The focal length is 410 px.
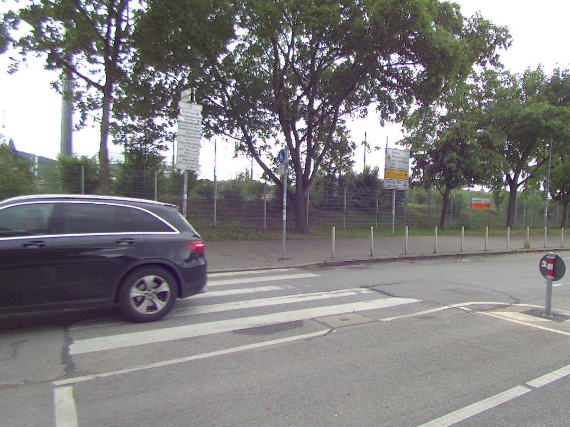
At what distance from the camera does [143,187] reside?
59.6 ft

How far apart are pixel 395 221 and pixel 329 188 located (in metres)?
4.71

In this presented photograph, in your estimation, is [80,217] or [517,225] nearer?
[80,217]

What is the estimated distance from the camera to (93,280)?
210 inches

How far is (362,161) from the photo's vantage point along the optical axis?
1270 inches

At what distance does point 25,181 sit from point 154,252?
37.1ft

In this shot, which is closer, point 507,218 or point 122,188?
point 122,188

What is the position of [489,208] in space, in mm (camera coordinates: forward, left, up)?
(36971, -18925, 398)

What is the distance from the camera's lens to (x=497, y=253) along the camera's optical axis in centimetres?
1481

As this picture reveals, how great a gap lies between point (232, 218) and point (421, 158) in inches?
528

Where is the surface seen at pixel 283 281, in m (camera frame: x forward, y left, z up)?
(8.67, 0.01, -1.36)

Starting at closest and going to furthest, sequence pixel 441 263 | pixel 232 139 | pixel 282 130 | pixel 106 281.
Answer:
pixel 106 281
pixel 441 263
pixel 282 130
pixel 232 139

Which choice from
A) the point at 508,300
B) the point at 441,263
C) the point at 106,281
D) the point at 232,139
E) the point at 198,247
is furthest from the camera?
the point at 232,139

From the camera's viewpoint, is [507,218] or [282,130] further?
[507,218]

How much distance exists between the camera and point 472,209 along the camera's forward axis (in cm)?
3372

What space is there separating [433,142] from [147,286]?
22.6m

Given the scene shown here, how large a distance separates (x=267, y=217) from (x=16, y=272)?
16016 millimetres

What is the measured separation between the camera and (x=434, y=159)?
986 inches

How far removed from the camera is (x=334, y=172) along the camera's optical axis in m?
24.8

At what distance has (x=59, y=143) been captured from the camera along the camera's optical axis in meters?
21.4

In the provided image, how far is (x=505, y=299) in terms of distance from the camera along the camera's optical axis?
7.22 meters

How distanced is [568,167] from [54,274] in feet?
127

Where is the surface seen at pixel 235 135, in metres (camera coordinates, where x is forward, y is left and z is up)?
(19.88, 2.32, 3.56)
